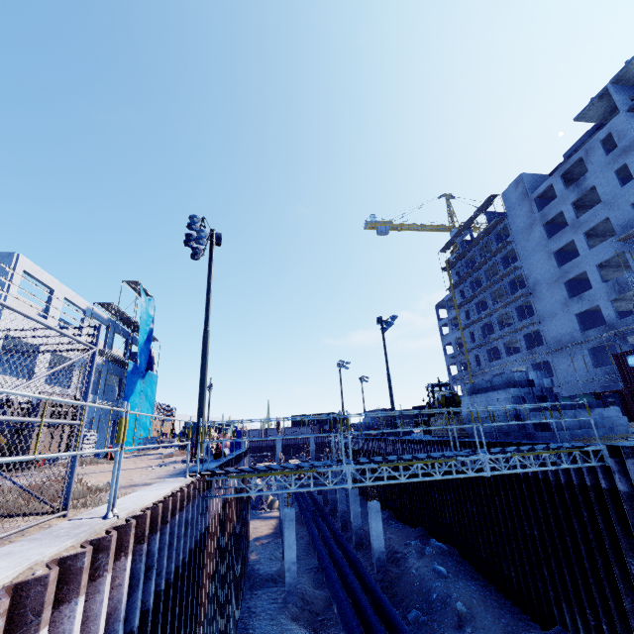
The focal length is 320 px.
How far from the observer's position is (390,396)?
29203mm

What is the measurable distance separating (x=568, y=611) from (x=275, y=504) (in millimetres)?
33864

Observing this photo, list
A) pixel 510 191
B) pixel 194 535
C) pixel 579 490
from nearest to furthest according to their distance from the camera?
1. pixel 194 535
2. pixel 579 490
3. pixel 510 191

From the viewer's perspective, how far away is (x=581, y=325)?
3591 cm

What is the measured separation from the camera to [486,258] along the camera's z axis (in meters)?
47.7

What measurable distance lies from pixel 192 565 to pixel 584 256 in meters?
44.0

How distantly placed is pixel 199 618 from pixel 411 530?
19.2 meters

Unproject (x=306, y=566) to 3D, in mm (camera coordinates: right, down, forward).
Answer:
(-721, 17278, 21984)

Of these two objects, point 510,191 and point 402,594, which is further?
point 510,191

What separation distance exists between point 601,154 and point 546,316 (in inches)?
713

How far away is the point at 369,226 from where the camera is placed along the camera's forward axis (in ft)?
252

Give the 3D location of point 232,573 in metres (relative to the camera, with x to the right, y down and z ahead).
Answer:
(-3.47, 10.49, 12.98)

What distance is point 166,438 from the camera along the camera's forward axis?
137 feet

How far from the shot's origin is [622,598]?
30.8 ft

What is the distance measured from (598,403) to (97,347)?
737 inches

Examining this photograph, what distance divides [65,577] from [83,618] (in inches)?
26.8

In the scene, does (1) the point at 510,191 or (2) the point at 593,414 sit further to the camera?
(1) the point at 510,191

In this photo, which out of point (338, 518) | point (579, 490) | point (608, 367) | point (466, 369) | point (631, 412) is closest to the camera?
point (579, 490)

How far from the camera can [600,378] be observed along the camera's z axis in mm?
31359

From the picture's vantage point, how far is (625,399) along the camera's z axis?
2350 centimetres

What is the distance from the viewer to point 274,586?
18422 millimetres

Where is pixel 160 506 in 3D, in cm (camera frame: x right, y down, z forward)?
(-234, 284, 475)
